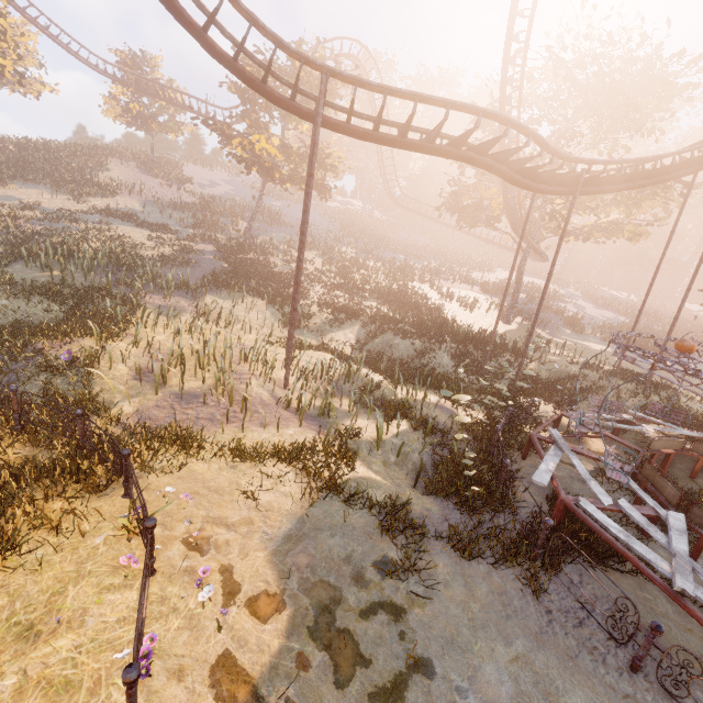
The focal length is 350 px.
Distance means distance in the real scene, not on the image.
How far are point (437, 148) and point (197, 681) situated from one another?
13328 millimetres

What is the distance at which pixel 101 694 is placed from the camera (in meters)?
3.98

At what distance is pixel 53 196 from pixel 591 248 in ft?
294

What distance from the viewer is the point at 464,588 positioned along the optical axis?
20.1 feet

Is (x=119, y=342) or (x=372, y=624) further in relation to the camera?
(x=119, y=342)

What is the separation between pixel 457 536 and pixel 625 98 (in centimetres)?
2712

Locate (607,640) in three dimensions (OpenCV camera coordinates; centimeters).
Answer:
(413, 466, 566)

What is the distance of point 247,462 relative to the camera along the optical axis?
842cm

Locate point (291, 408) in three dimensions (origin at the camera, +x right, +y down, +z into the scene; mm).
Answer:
(-1955, 1847, 11477)

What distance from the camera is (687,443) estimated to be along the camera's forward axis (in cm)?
1186

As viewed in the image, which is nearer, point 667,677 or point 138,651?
point 138,651

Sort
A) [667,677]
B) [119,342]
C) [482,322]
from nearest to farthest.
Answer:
[667,677], [119,342], [482,322]

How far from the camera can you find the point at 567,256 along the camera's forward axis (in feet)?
184

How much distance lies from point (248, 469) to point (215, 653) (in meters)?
3.83

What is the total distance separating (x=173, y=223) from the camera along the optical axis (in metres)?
32.6

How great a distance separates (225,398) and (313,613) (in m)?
6.91

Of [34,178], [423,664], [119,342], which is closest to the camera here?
[423,664]

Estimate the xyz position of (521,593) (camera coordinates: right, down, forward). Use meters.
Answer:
(3.01, 4.30, 6.24)

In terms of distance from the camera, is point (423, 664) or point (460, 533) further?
point (460, 533)

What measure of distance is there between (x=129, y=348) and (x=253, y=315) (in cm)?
841

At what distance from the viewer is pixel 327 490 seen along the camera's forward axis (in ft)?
26.1

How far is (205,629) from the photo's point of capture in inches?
189

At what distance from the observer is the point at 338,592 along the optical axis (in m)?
5.69
